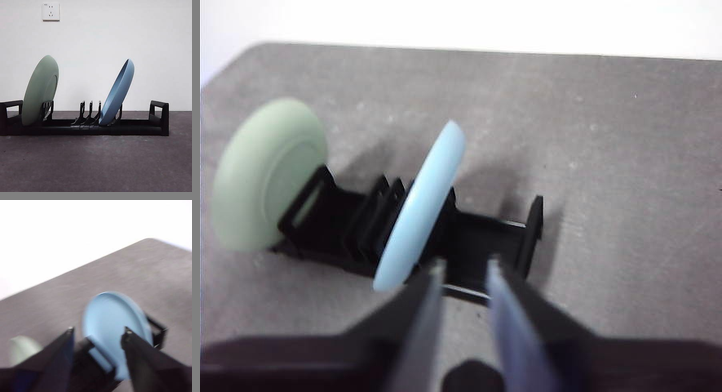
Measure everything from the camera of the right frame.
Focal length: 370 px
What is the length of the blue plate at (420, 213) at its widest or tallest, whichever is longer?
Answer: 17.7 cm
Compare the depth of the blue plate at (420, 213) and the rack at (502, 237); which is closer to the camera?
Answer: The blue plate
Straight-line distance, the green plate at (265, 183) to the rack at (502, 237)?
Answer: 28.4 cm
